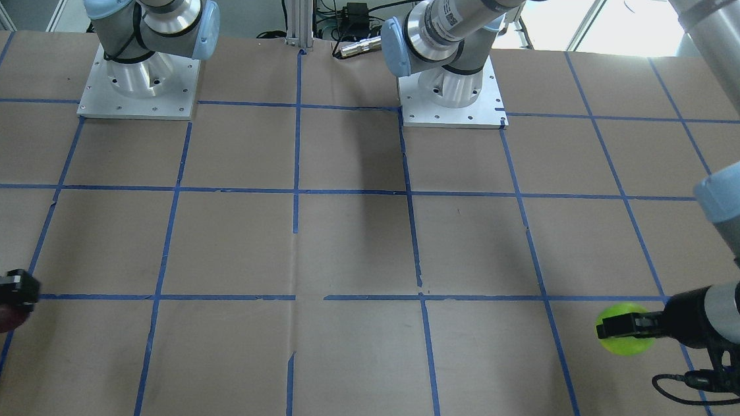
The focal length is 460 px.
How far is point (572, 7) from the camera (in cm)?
228.6
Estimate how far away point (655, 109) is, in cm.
114.3
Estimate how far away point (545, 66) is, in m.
1.207
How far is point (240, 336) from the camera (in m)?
0.812
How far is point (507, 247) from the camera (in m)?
0.932
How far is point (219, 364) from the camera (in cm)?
78.9
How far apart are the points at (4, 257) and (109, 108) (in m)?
0.390
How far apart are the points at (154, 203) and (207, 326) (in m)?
0.291
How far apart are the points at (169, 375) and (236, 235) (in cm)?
28.4
